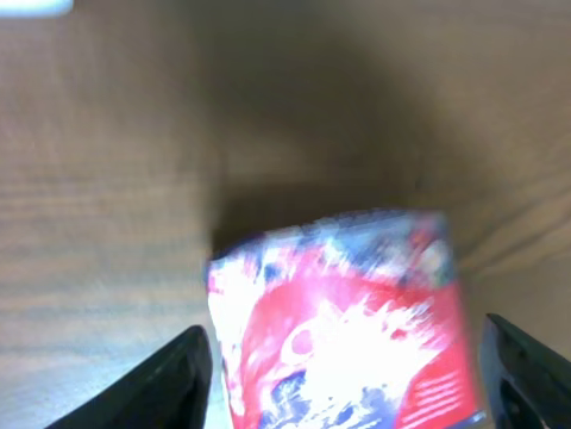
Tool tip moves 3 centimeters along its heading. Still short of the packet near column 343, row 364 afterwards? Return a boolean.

true

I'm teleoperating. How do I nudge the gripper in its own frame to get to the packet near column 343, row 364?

right 0.3 centimeters, then down 5.6 centimeters, then forward 5.2 centimeters

